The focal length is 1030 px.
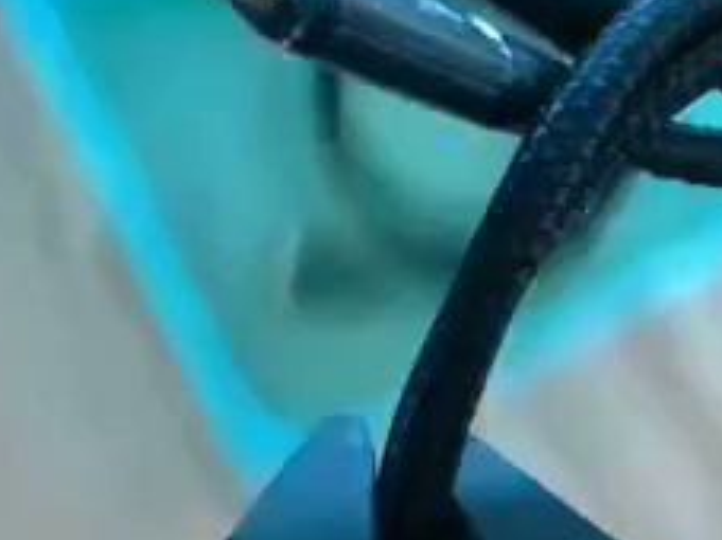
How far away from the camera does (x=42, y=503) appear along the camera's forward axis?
0.289 meters

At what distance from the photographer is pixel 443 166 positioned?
0.352m

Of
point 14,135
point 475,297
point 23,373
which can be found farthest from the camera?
point 14,135

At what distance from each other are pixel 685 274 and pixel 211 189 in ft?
0.532

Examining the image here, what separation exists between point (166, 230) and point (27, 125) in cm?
5.8

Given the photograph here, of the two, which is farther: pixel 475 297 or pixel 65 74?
pixel 65 74

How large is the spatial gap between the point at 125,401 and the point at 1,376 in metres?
0.037

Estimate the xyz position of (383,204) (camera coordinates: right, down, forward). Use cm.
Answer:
(0.7, -2.2, 34.2)

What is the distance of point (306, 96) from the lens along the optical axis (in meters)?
0.351

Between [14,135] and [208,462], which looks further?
[14,135]

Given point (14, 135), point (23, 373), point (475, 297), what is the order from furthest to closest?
point (14, 135) → point (23, 373) → point (475, 297)

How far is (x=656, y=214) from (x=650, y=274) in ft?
0.076

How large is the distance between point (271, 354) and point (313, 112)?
0.283 feet

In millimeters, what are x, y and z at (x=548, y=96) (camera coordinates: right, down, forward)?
(16, -15, 93)

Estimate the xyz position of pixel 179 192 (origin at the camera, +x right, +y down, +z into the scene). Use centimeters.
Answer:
(-5.9, -2.5, 33.0)

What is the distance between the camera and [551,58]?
94mm

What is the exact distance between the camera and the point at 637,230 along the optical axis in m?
0.356

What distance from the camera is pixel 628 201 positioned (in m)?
0.358

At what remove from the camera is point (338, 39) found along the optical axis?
0.276ft

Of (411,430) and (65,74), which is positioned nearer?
(411,430)

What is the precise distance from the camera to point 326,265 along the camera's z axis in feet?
1.084

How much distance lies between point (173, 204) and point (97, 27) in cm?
6.9

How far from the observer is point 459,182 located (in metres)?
0.350
